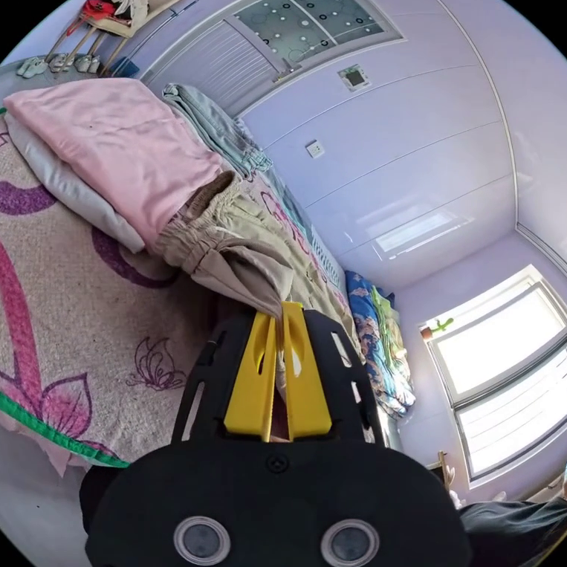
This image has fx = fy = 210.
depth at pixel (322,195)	1.5 m
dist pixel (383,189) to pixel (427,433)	1.8 m
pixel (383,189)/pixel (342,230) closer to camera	Pixel (383,189)
